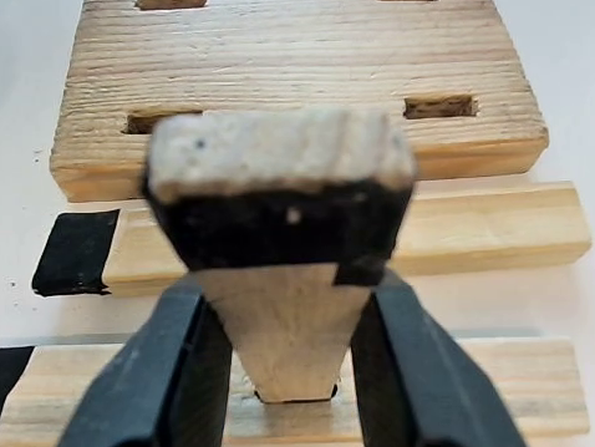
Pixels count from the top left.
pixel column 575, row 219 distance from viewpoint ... 0.152 m
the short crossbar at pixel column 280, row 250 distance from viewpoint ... 0.057 m
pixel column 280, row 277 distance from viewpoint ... 0.061 m
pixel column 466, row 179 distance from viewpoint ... 0.180 m
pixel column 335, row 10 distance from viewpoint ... 0.197 m
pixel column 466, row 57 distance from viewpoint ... 0.181 m
